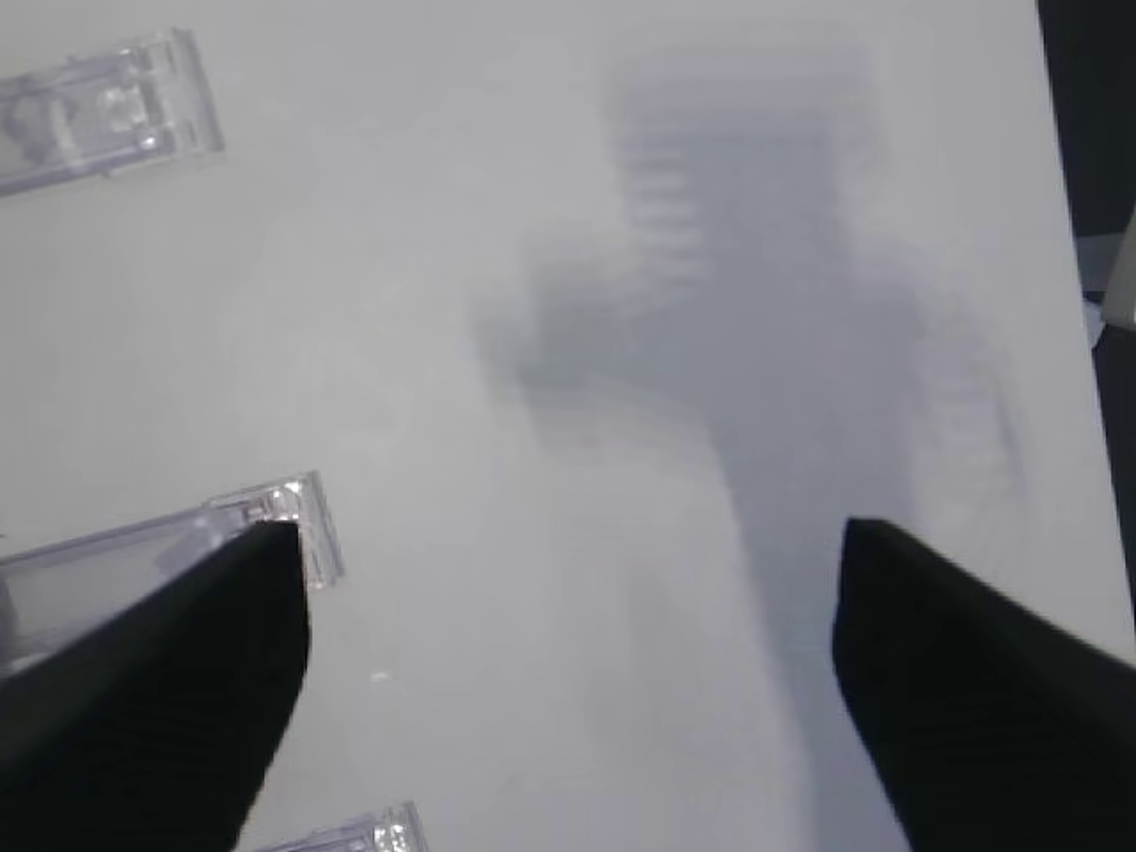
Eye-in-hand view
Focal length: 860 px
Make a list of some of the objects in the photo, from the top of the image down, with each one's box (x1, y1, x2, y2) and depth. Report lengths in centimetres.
clear plastic box: [0, 28, 224, 197], 27.6 cm
clear plastic box: [0, 472, 343, 676], 29.7 cm

